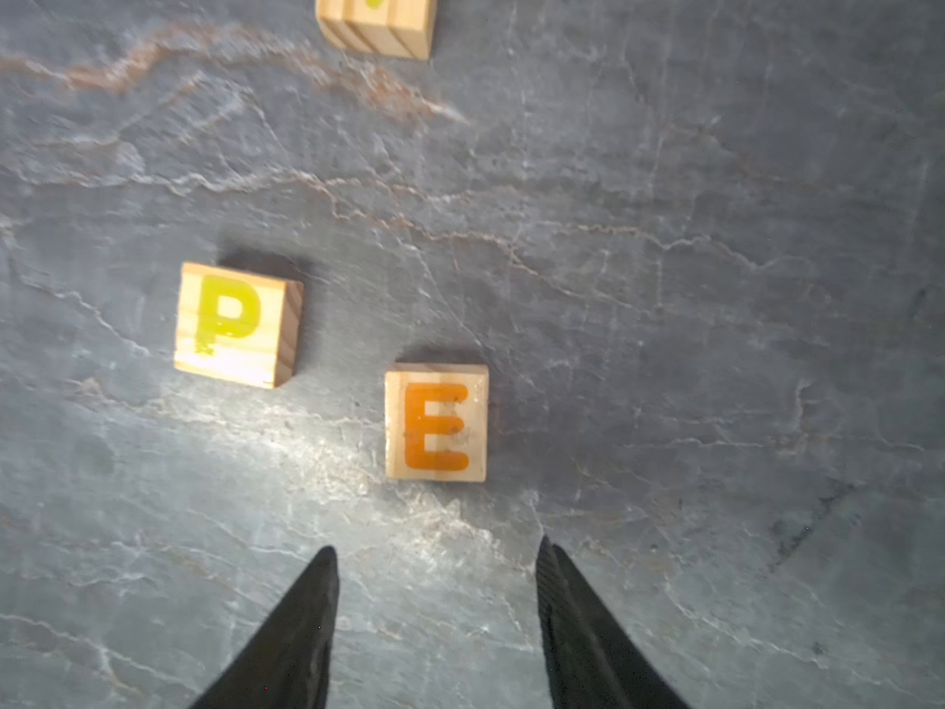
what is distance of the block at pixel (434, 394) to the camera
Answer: 11.1 cm.
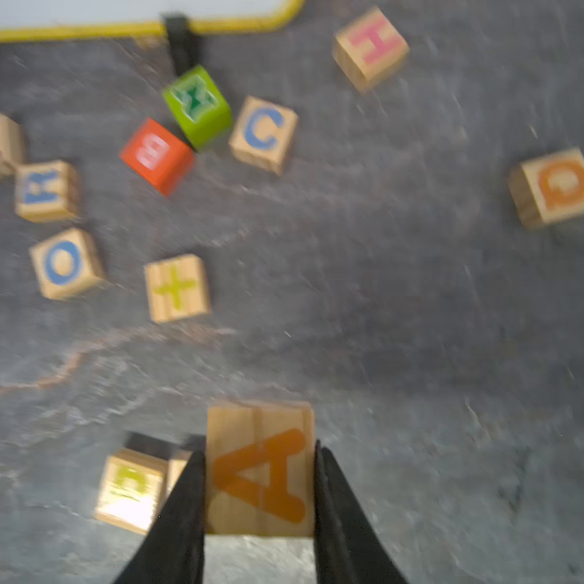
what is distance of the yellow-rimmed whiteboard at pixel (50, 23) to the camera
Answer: 20.4 cm.
